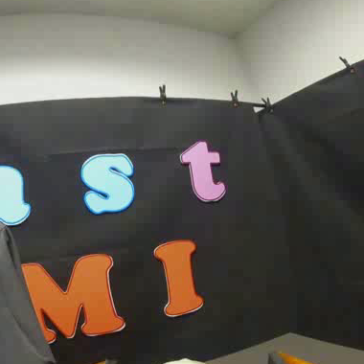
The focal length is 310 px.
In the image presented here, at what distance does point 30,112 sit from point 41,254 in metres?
0.65

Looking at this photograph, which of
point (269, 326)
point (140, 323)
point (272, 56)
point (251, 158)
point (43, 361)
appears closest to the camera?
point (43, 361)

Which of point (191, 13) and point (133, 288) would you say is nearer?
point (133, 288)

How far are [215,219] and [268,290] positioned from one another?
451mm

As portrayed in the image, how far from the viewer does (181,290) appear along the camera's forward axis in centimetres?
112.3

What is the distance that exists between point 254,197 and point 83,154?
0.81 meters

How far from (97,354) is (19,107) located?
112.7cm

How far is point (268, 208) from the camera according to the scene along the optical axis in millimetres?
1451

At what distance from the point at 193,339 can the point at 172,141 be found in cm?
96.6

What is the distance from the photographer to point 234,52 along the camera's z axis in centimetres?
221.0

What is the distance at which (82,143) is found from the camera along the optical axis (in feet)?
3.82

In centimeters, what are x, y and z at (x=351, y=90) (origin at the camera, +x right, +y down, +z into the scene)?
(74.7, -50.6, 117.8)

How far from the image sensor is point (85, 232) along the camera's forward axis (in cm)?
103.4

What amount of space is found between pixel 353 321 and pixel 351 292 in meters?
0.15

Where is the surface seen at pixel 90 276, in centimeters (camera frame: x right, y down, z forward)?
(-31.7, 36.0, 97.3)

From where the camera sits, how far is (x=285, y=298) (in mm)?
1301

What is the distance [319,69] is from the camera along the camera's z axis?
160.4cm

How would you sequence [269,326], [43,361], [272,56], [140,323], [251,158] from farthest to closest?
[272,56], [251,158], [269,326], [140,323], [43,361]

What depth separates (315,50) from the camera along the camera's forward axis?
1.62 meters

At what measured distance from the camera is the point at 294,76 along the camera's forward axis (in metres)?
1.77

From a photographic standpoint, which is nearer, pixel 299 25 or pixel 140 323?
pixel 140 323

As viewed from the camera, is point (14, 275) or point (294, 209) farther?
point (294, 209)

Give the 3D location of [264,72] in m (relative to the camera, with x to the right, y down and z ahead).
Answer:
(0.561, -0.911, 2.003)
